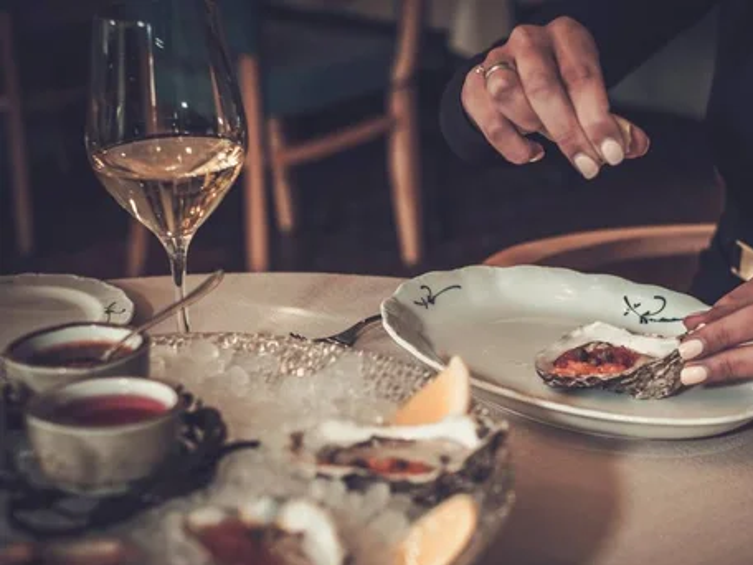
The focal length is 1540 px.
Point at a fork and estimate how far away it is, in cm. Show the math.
Location: (344, 334)
Edges: (289, 336), (380, 319)
Apparent size = sqrt((380 - 289)**2 + (336 - 319)**2) = 93 px
True size ~ 5.7 cm
Distance from the camera = focal length * true size / apparent size = 1540 * 5.7 / 93 = 94.4 cm
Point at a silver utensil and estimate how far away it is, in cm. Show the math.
Location: (167, 311)
Edges: (99, 357), (222, 275)
Apparent size = sqrt((222 - 99)**2 + (357 - 275)**2) = 148 px
True size ~ 8.2 cm
Distance from the camera = focal length * true size / apparent size = 1540 * 8.2 / 148 = 85.3 cm
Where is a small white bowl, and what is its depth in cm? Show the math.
Location: (101, 440)
Edges: (32, 445), (179, 425)
Apparent size = sqrt((179 - 32)**2 + (445 - 425)**2) = 148 px
True size ~ 6.8 cm
Distance from the camera = focal length * true size / apparent size = 1540 * 6.8 / 148 = 70.8 cm
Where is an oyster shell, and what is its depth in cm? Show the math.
Location: (403, 453)
Edges: (291, 453), (492, 455)
Apparent size = sqrt((492 - 291)**2 + (455 - 453)**2) = 201 px
True size ~ 9.7 cm
Distance from the camera = focal length * true size / apparent size = 1540 * 9.7 / 201 = 74.3 cm
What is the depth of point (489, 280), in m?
1.031
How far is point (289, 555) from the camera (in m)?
0.675
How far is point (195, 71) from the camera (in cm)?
90.9
